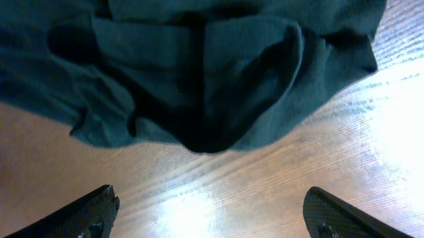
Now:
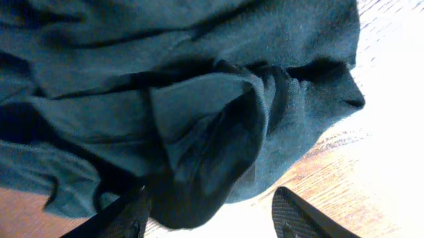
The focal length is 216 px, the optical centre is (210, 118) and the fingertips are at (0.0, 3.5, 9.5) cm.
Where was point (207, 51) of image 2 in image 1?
[257, 2]
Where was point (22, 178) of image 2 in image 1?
[51, 105]
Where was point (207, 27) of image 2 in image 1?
out of view
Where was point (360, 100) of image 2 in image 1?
[373, 66]
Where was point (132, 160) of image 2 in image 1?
[168, 92]
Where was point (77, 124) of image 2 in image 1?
[129, 49]
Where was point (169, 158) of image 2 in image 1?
[204, 92]
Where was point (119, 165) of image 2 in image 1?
[155, 95]
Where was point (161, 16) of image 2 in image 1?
out of view
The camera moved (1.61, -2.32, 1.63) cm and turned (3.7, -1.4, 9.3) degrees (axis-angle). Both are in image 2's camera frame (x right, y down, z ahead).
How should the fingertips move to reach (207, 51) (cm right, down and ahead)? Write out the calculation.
Same point in image 1: (257, 2)
Lens distortion: small
Without the rotation = (257, 2) rotated by (-3.7, 1.4, -9.3) degrees = (243, 13)
Parallax in y = 13 - 51 = -38 px
Pixels from centre = 13 - 118 = -105 px
Depth = (focal length * move down - pixels from centre * move ahead) / parallax = (216 * (-2.32) - (-105) * 1.63) / (-38) = (-501.12 - (-171.15)) / (-38) = -329.97 / (-38) = 8.7 cm
Right of the camera = (x - centre x) * depth / focal length = (207 - 210) * 8.7 / 216 = -0.1 cm
Down from the camera = (y - centre y) * depth / focal length = (51 - 118) * 8.7 / 216 = -2.7 cm
From the fingertips = (right, down, depth) - fingertips = (-0.1, -2.7, 8.7) - (0.0, 3.5, 9.5) = (-0.1, -6.2, -0.8) cm
Would closing now pinch that exact spot? no
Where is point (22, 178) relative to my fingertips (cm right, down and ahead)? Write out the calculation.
Same point in image 1: (51, 105)
Lens distortion: small
Without the rotation = (51, 105) rotated by (-3.7, 1.4, -9.3) degrees = (60, 144)
Parallax in x = 60 - 22 = 38 px
Pixels from centre = 60 - 210 = -150 px
Depth = (focal length * move right - pixels from centre * move ahead) / parallax = (216 * 1.61 - (-150) * 1.63) / 38 = (347.76 - (-244.5)) / 38 = 592.26 / 38 = 15.6 cm
Right of the camera ~ -13.7 cm
Down from the camera ~ 4.5 cm
From the fingertips = (right, down, depth) - fingertips = (-13.7, 4.5, 15.6) - (0.0, 3.5, 9.5) = (-13.7, 1.0, 6.1) cm
Would closing now pinch that exact spot? no
